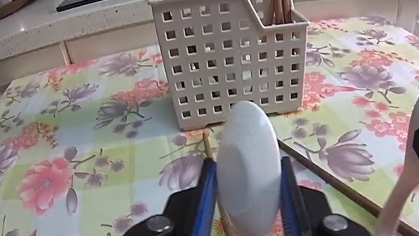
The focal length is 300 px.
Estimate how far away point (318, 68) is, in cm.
43.1
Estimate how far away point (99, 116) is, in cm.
36.1
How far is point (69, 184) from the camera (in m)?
0.260
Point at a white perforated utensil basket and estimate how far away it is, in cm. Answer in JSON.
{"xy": [229, 56], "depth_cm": 28.7}
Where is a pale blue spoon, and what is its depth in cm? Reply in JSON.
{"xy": [249, 173], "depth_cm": 10.9}
